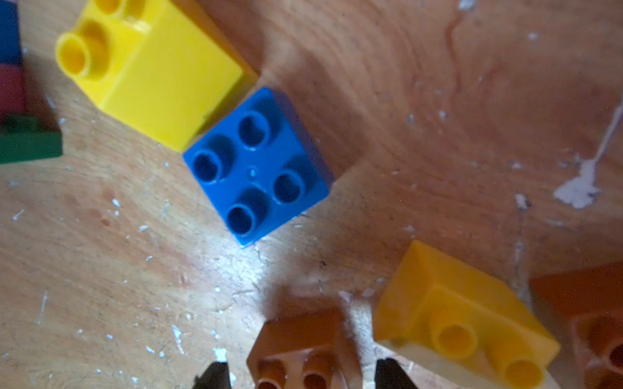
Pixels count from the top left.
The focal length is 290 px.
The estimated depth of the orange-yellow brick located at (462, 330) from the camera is 6.9 centimeters.
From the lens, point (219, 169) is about 7.8 centimeters away.
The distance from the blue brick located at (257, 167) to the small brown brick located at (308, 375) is 6.3 centimeters.
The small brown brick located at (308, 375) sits 9.0 centimeters from the camera.
